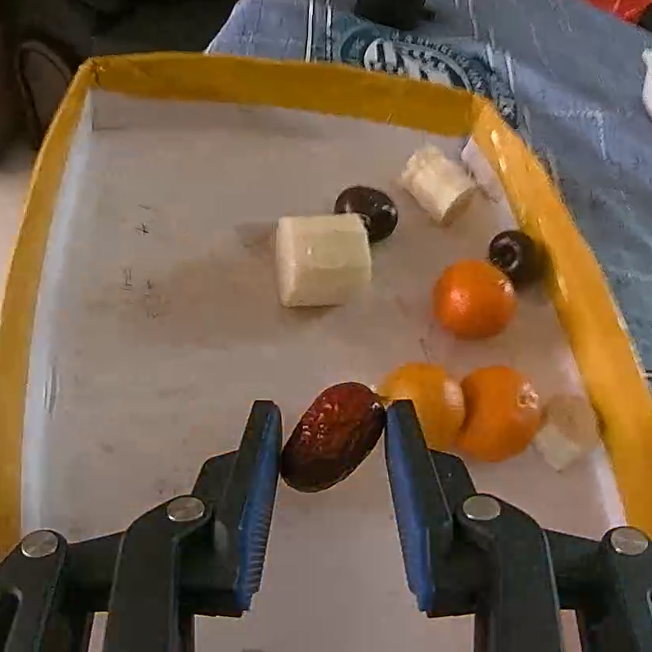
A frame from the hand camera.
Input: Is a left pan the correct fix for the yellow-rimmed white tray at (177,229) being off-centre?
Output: yes
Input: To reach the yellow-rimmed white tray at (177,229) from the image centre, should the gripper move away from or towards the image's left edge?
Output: towards
